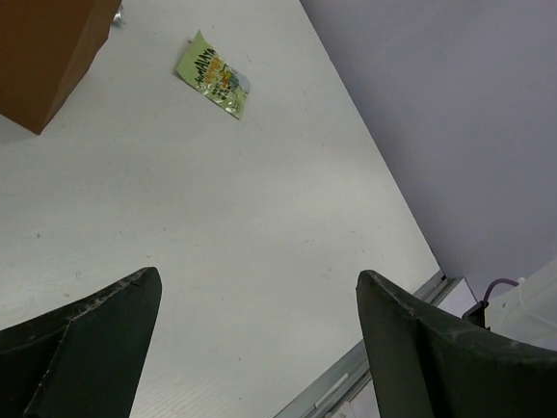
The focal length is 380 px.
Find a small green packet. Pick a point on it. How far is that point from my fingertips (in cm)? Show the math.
Where the fingertips would meet: at (256, 277), depth: about 14.9 cm
Small green packet: at (201, 67), depth: about 51.6 cm
Forward = object depth - fingertip depth = 51.6 - 14.9 = 36.7 cm
Right of the fingertips: about -8.8 cm
Down from the fingertips: about -24.6 cm
Total distance = sqrt(forward^2 + right^2 + down^2) = sqrt(36.7^2 + (-8.8)^2 + (-24.6)^2) = 45.0 cm
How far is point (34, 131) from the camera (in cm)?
34.0
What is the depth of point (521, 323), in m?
0.44
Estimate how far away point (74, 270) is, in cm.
32.0
